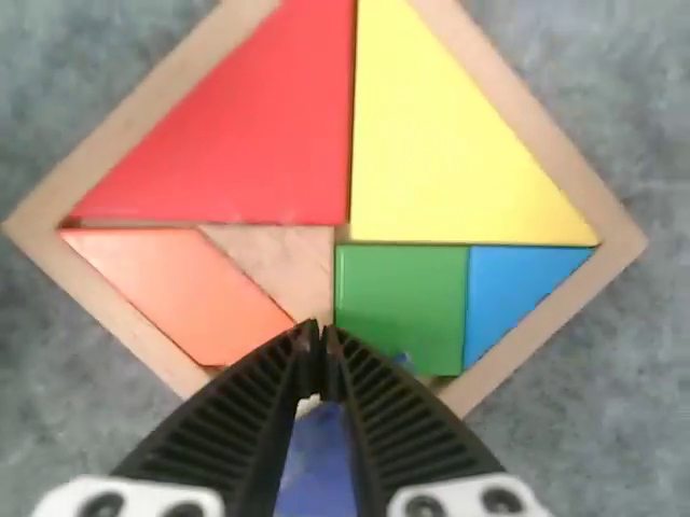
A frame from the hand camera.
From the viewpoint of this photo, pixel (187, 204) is 120 mm away.
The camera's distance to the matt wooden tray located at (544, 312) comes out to 135 mm.
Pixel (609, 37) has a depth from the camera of 133 mm.
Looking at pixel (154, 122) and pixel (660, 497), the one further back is pixel (660, 497).
